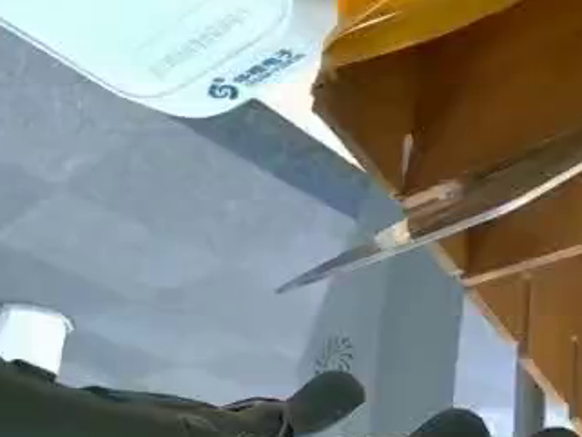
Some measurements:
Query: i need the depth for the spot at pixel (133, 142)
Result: 1740 mm
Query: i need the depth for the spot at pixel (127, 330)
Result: 2807 mm
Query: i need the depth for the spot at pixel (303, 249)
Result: 2048 mm
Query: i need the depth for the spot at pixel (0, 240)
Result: 2307 mm
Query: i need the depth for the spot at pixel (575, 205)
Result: 166 mm
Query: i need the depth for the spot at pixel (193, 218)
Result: 2003 mm
